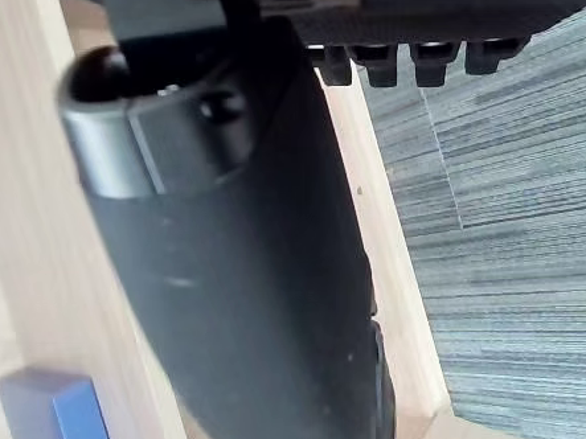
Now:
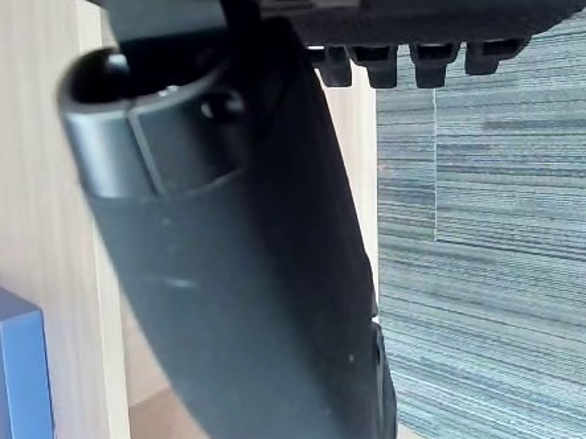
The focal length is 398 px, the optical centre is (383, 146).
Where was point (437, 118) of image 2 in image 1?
[429, 107]
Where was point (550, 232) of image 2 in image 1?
[573, 184]
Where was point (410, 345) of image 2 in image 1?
[467, 341]
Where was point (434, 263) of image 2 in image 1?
[467, 251]
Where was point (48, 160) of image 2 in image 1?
[63, 229]
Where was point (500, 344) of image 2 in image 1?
[557, 314]
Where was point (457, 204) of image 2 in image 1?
[473, 185]
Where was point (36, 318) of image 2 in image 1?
[85, 389]
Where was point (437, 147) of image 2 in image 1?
[437, 135]
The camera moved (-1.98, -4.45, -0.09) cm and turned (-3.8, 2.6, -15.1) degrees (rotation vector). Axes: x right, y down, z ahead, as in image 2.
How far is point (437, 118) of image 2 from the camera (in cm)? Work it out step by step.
In image 1: (429, 107)
Lens distortion: small
With the camera's turn undone = (429, 107) rotated by (3.8, -2.6, 15.1) degrees = (423, 92)
Parallax in y = 92 - 118 = -26 px
Pixels from centre = 92 - 146 = -54 px
Depth = (focal length * move down - pixels from centre * move ahead) / parallax = (398 * (-4.45) - (-54) * (-0.09)) / (-26) = (-1771.1 - 4.86) / (-26) = -1775.96 / (-26) = 68.3 cm
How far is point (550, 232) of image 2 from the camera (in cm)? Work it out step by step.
In image 1: (573, 184)
Lens distortion: small
With the camera's turn undone = (573, 184) rotated by (3.8, -2.6, 15.1) degrees = (538, 202)
Parallax in y = 202 - 232 = -30 px
Pixels from centre = 202 - 146 = 56 px
Depth = (focal length * move down - pixels from centre * move ahead) / parallax = (398 * (-4.45) - 56 * (-0.09)) / (-30) = (-1771.1 - (-5.04)) / (-30) = -1766.06 / (-30) = 58.9 cm
